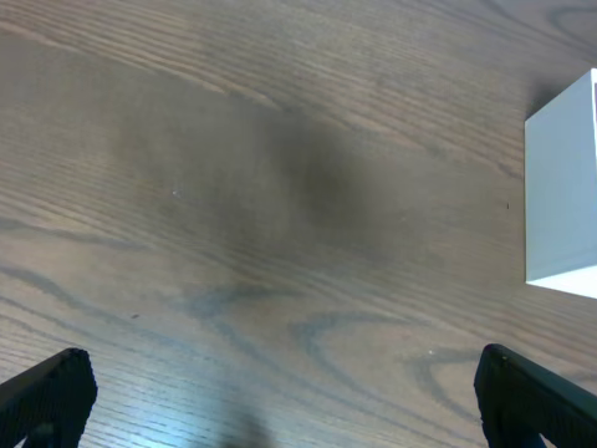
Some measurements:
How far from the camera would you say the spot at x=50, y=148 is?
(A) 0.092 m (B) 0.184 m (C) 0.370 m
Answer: (C) 0.370 m
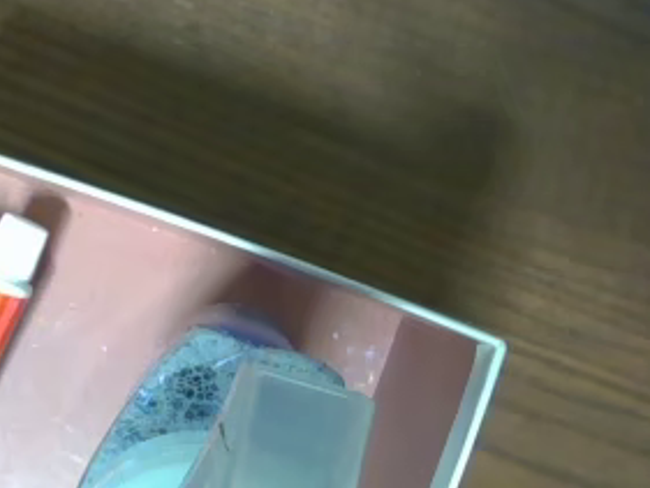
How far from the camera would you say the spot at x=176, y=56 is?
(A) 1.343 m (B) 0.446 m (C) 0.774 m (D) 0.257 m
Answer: (D) 0.257 m
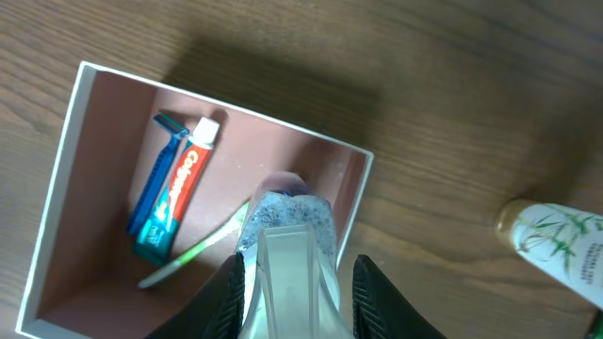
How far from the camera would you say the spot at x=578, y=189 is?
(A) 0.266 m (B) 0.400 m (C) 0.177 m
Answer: (A) 0.266 m
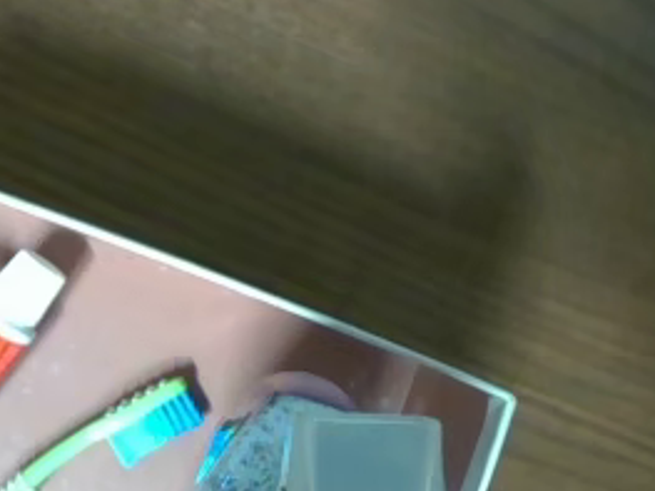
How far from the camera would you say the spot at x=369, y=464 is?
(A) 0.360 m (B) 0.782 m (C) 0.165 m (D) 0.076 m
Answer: (D) 0.076 m
